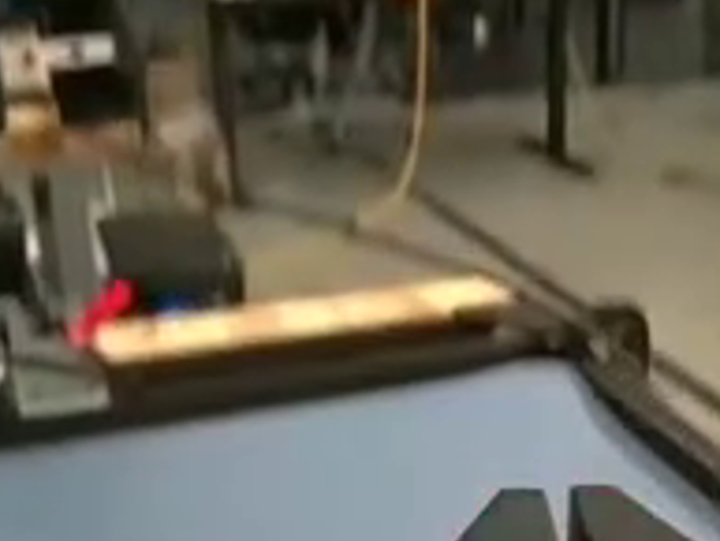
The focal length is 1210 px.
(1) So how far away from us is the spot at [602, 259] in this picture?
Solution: 3670 mm.
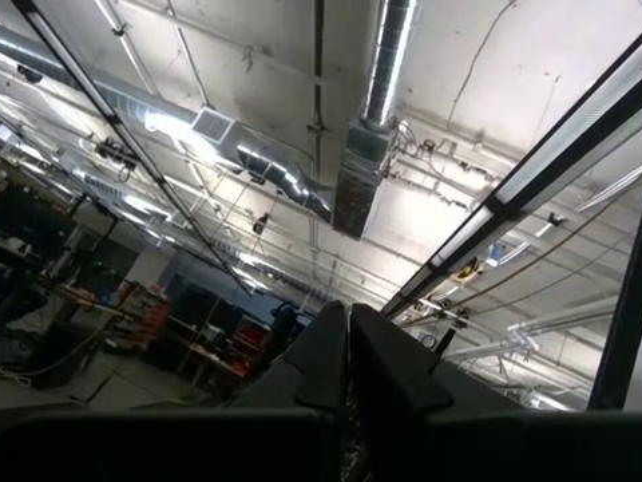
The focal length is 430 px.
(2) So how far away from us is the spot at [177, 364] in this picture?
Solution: 5089 mm.
